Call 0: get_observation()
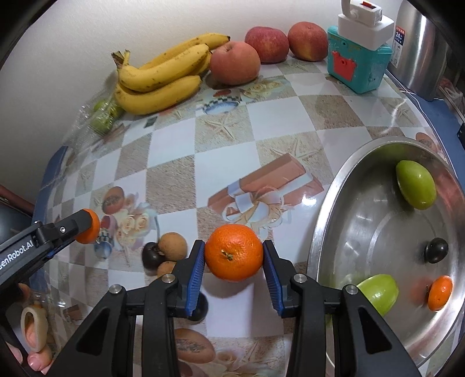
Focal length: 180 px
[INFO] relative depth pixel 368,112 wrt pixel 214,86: -3.1 inches
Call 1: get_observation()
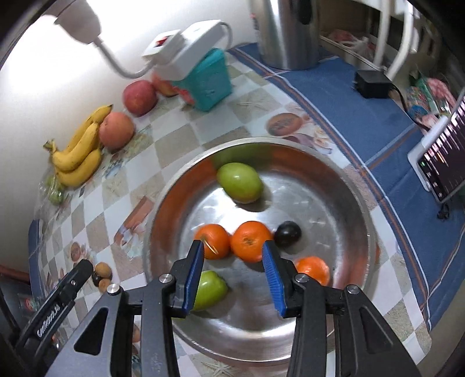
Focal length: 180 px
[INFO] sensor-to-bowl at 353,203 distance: 5.6 inches
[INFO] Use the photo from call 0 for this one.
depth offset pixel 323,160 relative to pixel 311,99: -1.1 inches
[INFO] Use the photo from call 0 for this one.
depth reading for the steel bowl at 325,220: 4.2 inches
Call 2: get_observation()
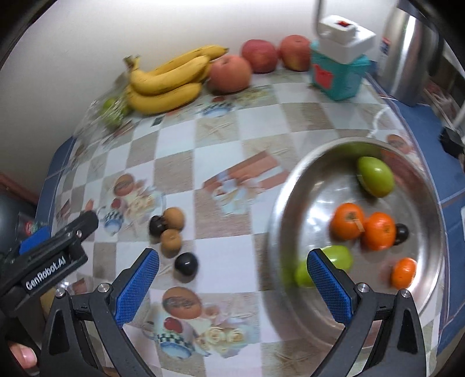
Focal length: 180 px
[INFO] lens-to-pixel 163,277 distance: 7.5 inches
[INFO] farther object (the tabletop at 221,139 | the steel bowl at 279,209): the tabletop
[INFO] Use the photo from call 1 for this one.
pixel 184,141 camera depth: 9.7 inches
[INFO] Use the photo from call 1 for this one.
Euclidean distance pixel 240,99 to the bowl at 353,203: 8.7 inches
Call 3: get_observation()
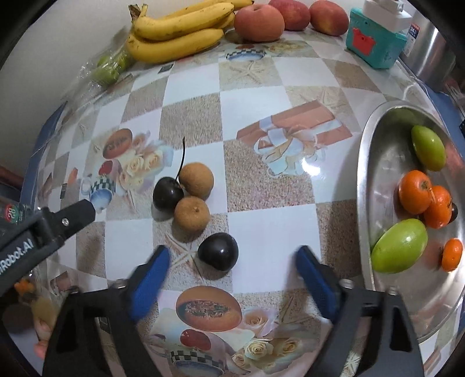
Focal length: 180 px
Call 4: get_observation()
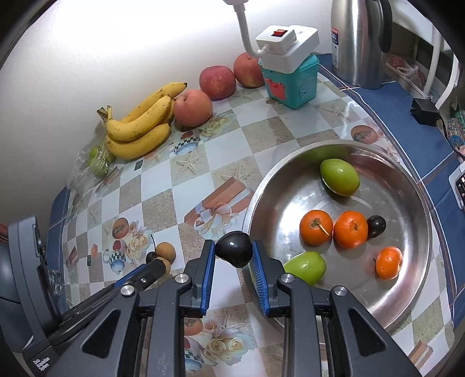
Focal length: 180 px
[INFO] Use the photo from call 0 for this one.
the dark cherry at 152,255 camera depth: 5.6 inches
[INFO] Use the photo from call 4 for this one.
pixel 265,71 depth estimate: 8.9 inches
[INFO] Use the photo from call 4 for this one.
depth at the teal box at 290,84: 8.4 inches
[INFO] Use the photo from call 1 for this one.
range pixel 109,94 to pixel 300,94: 15.8 inches
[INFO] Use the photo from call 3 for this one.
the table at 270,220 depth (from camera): 5.0 inches
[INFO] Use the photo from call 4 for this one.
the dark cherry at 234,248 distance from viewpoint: 4.6 inches
